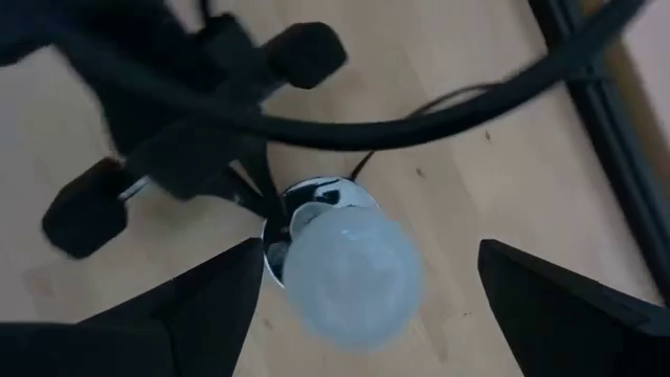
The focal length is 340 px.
Estimate the camera's range to the surface at (552, 103). I need it in centimeters. Number only.
30.5
Find the real distance, not the image one, between the surface at (157, 142) and the surface at (428, 49). I need it in centimeters. Number only.
24.1
For this image, is the camera closer to the surface at (157, 142) or not, when compared with the surface at (378, 32)?
Yes.
